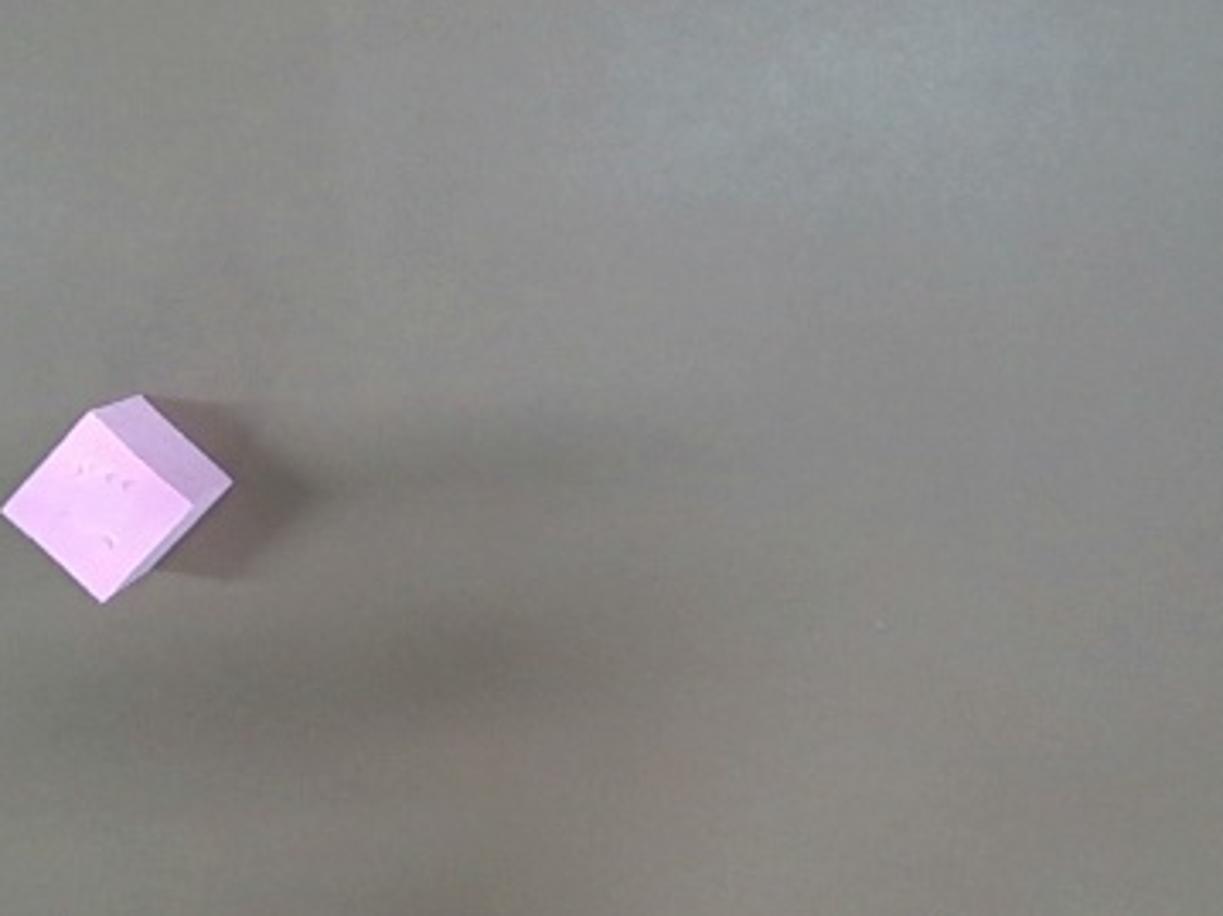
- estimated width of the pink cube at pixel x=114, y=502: 7.6 cm
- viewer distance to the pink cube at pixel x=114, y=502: 56.8 cm
